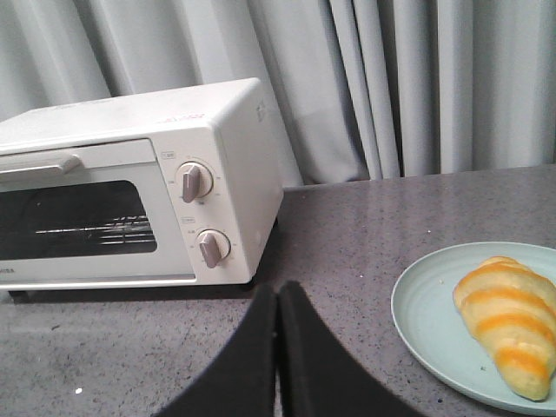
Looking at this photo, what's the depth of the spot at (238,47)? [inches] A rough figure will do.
26
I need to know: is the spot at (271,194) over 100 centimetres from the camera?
No.
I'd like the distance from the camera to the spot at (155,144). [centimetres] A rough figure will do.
40
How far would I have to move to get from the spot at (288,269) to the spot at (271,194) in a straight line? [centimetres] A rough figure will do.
10
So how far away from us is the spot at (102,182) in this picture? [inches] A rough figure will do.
17
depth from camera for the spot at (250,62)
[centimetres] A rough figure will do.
67
